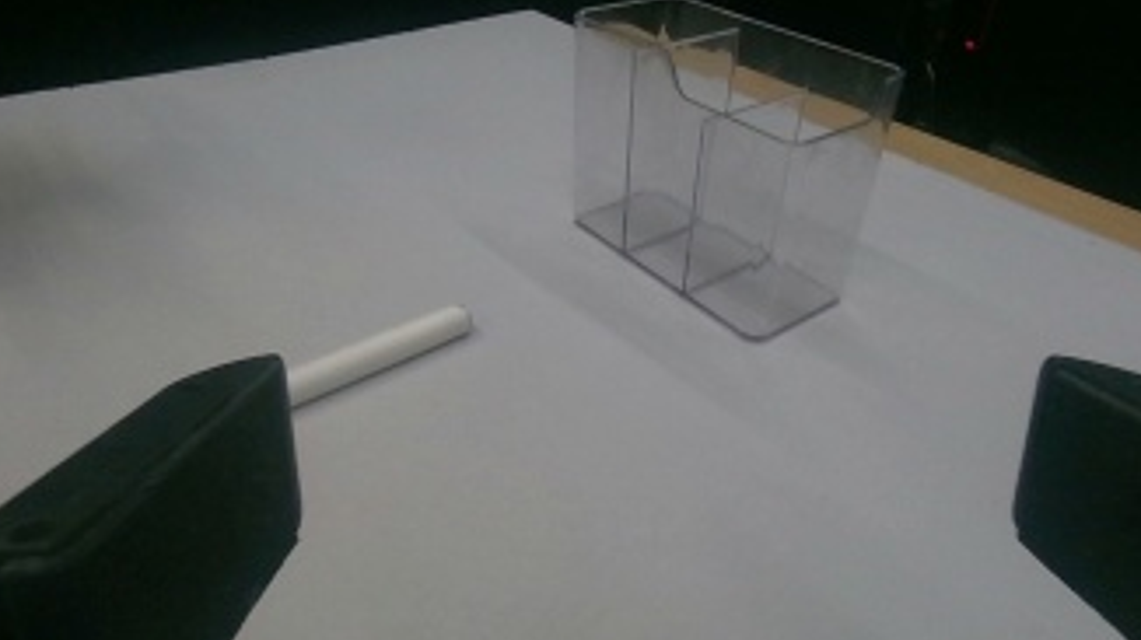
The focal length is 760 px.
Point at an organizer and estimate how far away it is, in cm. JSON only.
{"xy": [768, 183], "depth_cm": 26.7}
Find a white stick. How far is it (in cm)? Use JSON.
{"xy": [432, 330], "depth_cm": 29.0}
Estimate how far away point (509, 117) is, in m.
0.496
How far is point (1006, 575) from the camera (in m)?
0.217
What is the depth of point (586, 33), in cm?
33.1
